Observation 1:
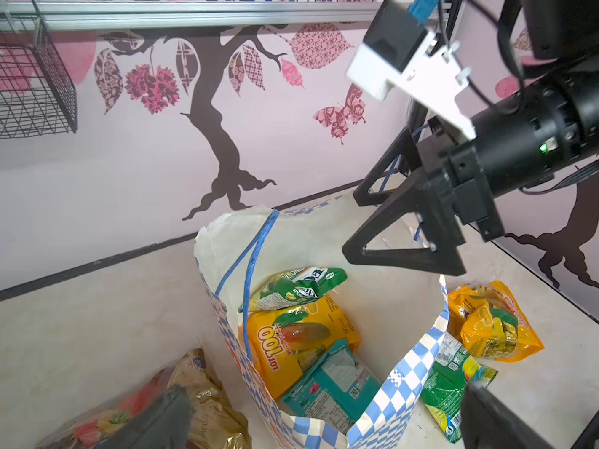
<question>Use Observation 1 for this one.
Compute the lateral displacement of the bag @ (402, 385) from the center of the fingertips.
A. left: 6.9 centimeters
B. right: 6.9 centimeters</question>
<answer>B</answer>
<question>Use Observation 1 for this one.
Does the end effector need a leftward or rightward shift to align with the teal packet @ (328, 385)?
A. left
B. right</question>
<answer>B</answer>
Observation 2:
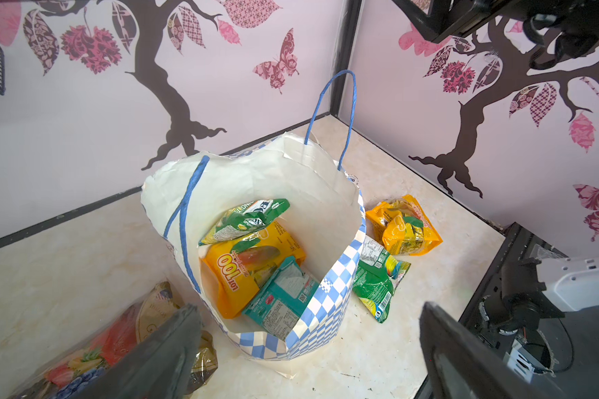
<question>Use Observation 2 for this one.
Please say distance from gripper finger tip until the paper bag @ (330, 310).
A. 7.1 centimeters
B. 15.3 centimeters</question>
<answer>B</answer>
